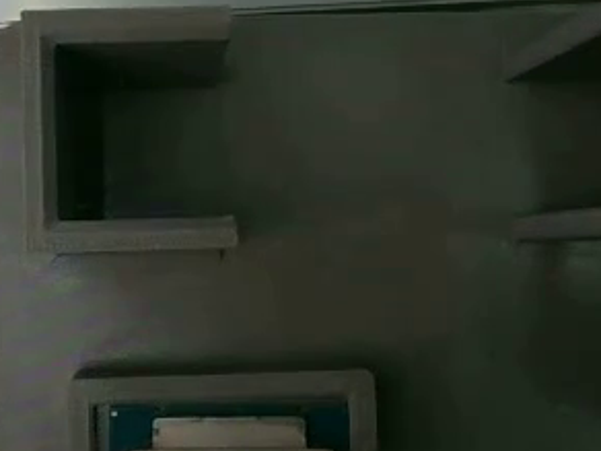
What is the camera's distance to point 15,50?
0.16 meters

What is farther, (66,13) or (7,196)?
(7,196)

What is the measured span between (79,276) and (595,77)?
111 millimetres

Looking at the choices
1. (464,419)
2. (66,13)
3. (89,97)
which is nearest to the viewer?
(66,13)

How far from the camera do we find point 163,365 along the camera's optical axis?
0.16m

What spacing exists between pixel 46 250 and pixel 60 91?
2.6cm

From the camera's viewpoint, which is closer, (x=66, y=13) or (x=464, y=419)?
(x=66, y=13)

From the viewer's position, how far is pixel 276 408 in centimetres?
15.6

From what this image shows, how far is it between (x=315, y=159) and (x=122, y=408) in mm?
63

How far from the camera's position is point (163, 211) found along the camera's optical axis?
164 millimetres

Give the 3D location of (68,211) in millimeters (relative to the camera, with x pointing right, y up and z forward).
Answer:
(-38, 2, 130)

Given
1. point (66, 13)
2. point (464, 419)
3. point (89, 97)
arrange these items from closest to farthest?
point (66, 13), point (89, 97), point (464, 419)

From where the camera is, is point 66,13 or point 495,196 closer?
point 66,13

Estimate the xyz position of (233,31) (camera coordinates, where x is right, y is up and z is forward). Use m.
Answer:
(-0.014, 0.040, 0.167)

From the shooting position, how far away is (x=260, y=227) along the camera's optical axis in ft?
0.55

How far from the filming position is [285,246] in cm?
16.7

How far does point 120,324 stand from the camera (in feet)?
0.53

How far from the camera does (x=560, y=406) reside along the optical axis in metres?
0.18

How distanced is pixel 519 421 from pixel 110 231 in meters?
0.10

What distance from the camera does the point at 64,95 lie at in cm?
13.0

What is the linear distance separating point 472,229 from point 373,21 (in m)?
0.05

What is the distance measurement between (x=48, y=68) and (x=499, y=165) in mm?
96

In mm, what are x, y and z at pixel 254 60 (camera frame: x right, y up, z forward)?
(-10, 34, 168)
